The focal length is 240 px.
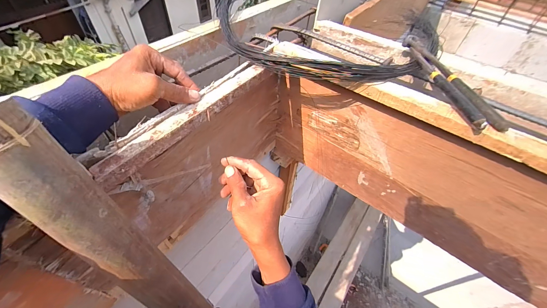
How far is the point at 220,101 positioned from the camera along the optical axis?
0.339 metres

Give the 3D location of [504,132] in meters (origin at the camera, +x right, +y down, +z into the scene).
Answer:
(0.294, -0.027, 0.304)

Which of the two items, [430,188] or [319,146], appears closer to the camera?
[430,188]

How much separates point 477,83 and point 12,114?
0.587m

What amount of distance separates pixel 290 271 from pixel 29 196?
0.925 ft

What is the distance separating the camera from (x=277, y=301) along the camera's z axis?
31.7 cm

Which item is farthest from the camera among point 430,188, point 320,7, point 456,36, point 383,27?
point 456,36

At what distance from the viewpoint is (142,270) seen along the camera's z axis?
267 mm

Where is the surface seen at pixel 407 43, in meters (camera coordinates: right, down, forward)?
(0.233, -0.193, 0.416)

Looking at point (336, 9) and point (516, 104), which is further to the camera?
point (336, 9)

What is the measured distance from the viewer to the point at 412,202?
476 mm

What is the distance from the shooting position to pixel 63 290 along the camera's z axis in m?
0.327

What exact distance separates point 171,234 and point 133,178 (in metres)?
0.192

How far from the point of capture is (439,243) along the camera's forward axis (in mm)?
491

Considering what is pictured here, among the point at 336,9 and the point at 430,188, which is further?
the point at 336,9

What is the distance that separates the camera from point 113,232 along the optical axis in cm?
23.5

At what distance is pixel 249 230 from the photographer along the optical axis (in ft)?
0.998

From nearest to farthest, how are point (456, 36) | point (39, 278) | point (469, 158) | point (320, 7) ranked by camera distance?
1. point (39, 278)
2. point (469, 158)
3. point (320, 7)
4. point (456, 36)

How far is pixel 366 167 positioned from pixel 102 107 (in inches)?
18.12

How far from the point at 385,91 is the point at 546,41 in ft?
4.927

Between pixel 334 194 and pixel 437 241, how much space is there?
2.328 metres

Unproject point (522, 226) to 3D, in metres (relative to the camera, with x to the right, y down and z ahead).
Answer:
(0.388, 0.113, 0.372)

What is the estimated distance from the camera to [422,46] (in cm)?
40.1
